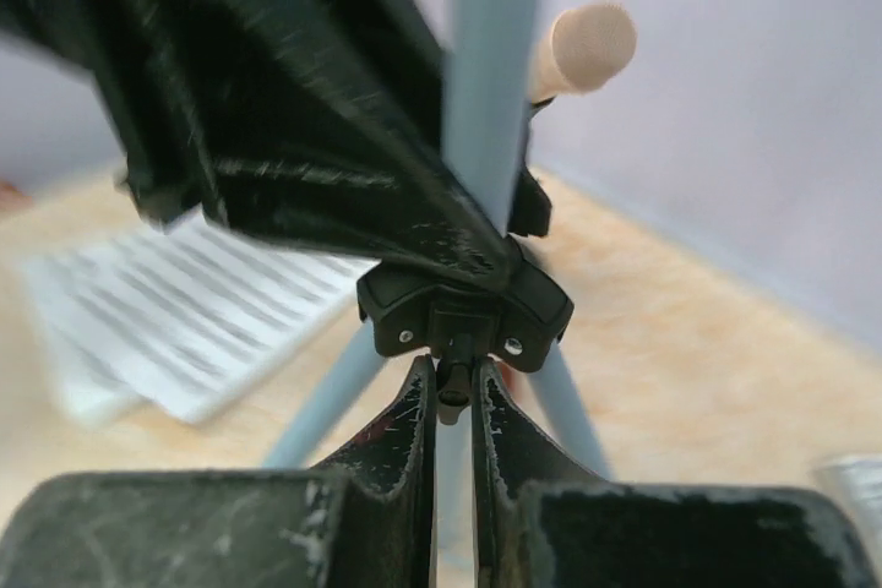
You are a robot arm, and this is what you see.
From the end effector fingertips to the beige microphone near (586, 48) it is 238 millimeters.
